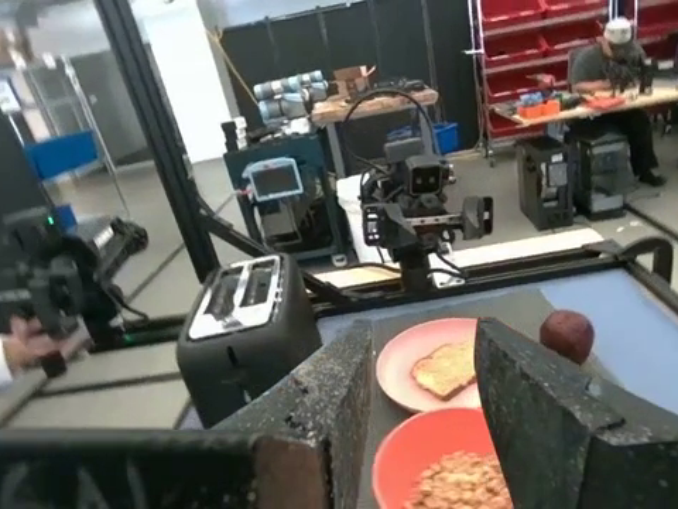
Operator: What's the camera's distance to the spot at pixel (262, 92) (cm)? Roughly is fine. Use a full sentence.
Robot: In camera coordinates, the spot at pixel (262, 92) has a depth of 266 centimeters.
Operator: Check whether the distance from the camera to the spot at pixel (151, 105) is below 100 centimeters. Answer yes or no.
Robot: yes
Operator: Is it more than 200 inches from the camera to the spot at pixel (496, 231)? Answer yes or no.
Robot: no
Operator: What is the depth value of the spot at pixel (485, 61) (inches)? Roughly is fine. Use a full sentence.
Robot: The spot at pixel (485, 61) is at a depth of 143 inches.
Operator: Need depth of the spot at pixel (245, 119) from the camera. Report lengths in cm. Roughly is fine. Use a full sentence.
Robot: The distance between the lens and the spot at pixel (245, 119) is 286 centimeters.
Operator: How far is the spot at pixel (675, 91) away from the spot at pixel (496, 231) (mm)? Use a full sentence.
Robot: A straight line from the spot at pixel (675, 91) to the spot at pixel (496, 231) would be 1349 millimeters long.
